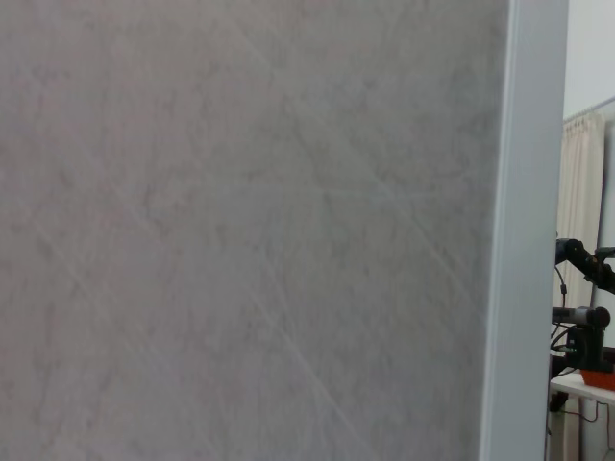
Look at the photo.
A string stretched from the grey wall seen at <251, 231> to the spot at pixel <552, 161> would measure 29 centimetres.
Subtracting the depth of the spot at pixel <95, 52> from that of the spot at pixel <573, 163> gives 204 centimetres.
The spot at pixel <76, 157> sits 47 centimetres from the camera.
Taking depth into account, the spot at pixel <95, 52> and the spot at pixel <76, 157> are 9 centimetres apart.
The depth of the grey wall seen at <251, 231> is 49 centimetres.
